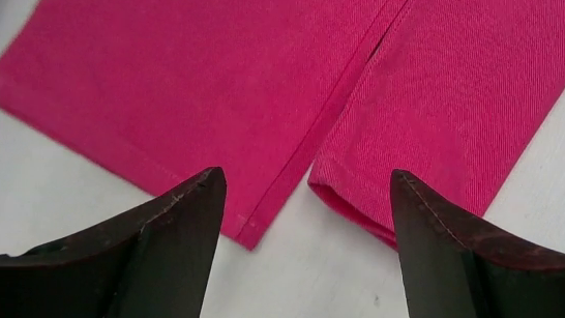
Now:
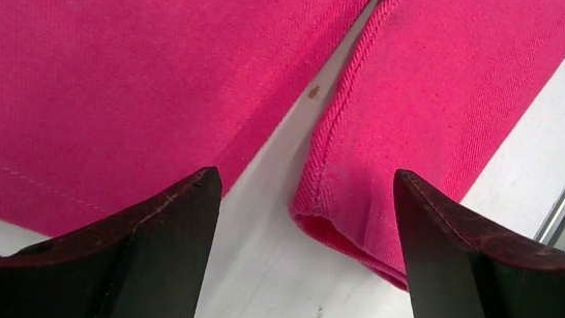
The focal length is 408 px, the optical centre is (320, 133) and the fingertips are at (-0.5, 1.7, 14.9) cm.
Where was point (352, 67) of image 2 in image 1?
[351, 97]
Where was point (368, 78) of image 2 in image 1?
[368, 103]
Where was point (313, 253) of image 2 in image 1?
[362, 246]
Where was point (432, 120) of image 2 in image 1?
[442, 134]
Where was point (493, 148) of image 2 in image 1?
[514, 156]
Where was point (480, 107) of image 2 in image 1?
[492, 121]
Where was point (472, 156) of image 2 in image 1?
[492, 164]
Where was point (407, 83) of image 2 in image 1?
[409, 107]
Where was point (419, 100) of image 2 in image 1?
[425, 119]
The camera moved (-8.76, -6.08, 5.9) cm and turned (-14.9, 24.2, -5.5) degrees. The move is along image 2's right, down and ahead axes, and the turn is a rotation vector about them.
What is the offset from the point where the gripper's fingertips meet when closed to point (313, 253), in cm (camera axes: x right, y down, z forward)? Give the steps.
In image 1: (362, 246)
Lens distortion: small
With the camera's turn undone = (362, 246) rotated by (14.9, -24.2, 5.5) degrees = (180, 134)
Parallax in x = 180 − 313 = -133 px
Pixels from centre = 180 − 320 = -140 px
Depth = (focal length × move right − pixels from centre × move ahead) ÷ parallax = (408 × (-8.76) − (-140) × 5.9) ÷ (-133) = (-3574.08 − (-826)) ÷ (-133) = -2748.08 ÷ (-133) = 20.7 cm
Right of the camera = (x − centre x) × depth ÷ focal length = (313 − 320) × 20.7 ÷ 408 = -0.4 cm
Down from the camera = (y − centre y) × depth ÷ focal length = (253 − 133) × 20.7 ÷ 408 = 6.1 cm
From the fingertips = (right, down, depth) − fingertips = (-0.4, 6.1, 20.7) − (-0.5, 1.7, 14.9) = (0.1, 4.4, 5.8) cm
Would the fingertips close on that exact spot? no
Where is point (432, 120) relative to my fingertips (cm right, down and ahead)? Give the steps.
In image 1: (442, 134)
Lens distortion: small
With the camera's turn undone = (442, 134) rotated by (14.9, -24.2, 5.5) degrees = (271, 29)
Parallax in x = 271 − 432 = -161 px
Pixels from centre = 271 − 320 = -49 px
Depth = (focal length × move right − pixels from centre × move ahead) ÷ parallax = (408 × (-8.76) − (-49) × 5.9) ÷ (-161) = (-3574.08 − (-289.1)) ÷ (-161) = -3284.98 ÷ (-161) = 20.4 cm
Right of the camera = (x − centre x) × depth ÷ focal length = (432 − 320) × 20.4 ÷ 408 = 5.6 cm
Down from the camera = (y − centre y) × depth ÷ focal length = (120 − 133) × 20.4 ÷ 408 = -0.7 cm
From the fingertips = (right, down, depth) − fingertips = (5.6, -0.7, 20.4) − (-0.5, 1.7, 14.9) = (6.1, -2.4, 5.5) cm
Would the fingertips close on that exact spot? no
